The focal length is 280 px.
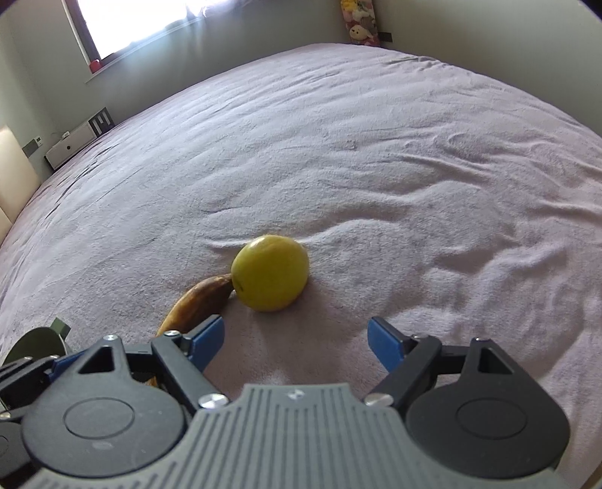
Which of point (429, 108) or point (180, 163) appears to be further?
point (180, 163)

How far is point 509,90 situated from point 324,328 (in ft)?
2.30

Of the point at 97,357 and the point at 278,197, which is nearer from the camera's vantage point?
the point at 97,357

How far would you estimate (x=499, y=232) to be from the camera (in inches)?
8.77

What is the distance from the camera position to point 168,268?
31.0 centimetres

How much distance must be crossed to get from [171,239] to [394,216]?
275 millimetres

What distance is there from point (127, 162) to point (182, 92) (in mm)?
747

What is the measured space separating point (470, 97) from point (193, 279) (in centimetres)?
59.6

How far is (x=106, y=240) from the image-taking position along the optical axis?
409mm

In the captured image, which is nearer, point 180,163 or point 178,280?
point 178,280

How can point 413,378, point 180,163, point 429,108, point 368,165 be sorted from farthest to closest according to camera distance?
point 180,163 > point 429,108 > point 368,165 > point 413,378

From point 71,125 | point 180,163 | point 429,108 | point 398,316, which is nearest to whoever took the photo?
point 398,316

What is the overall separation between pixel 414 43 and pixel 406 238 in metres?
2.07

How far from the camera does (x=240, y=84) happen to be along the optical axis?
2.799ft

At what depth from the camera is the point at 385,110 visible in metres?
0.44

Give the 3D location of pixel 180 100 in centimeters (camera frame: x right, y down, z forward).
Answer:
(-49.8, -65.3, 100.5)

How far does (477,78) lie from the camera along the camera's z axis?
514mm

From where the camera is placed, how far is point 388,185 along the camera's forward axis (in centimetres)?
30.1

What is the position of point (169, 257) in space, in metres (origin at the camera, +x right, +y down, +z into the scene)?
(-0.156, 0.005, 0.323)

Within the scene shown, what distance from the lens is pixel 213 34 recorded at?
1.55m

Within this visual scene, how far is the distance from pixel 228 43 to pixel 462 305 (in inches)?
88.60

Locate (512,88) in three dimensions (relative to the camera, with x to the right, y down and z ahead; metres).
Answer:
(0.527, -0.402, 0.446)

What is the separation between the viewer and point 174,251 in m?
0.33
